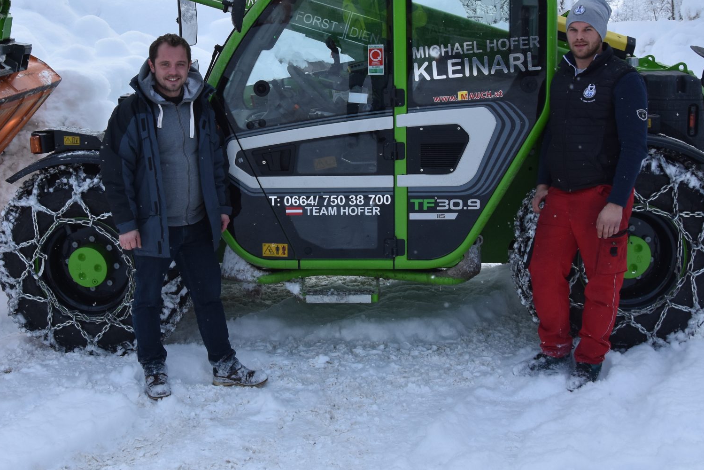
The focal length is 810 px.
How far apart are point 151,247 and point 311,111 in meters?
1.04

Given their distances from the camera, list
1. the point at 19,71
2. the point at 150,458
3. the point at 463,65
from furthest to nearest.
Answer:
the point at 19,71, the point at 463,65, the point at 150,458

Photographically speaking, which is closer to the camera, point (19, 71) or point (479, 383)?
point (479, 383)

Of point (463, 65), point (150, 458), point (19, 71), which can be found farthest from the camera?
point (19, 71)

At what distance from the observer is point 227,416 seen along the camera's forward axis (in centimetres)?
373

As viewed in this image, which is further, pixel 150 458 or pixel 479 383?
pixel 479 383

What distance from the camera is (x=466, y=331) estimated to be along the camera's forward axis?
473cm

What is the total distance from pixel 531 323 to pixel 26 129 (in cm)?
358

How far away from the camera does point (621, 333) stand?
14.3 ft

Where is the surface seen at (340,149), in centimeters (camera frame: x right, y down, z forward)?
(-6, -43, 406)

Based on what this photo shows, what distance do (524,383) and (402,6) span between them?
6.29 ft

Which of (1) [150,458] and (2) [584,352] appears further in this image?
(2) [584,352]

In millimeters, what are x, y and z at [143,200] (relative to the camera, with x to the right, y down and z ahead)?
(-981, -161, 3747)

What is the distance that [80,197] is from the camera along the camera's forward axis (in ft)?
13.8

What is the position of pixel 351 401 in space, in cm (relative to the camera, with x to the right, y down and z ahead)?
(-1, 78, 389)

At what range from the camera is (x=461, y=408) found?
3.81 meters

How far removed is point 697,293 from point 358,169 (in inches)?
72.2

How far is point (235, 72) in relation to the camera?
13.2 ft

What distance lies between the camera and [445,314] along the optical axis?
485 centimetres

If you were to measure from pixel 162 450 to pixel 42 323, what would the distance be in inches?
51.4

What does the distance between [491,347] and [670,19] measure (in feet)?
44.1

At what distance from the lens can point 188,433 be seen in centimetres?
356

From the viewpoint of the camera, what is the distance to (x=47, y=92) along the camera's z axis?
5251mm
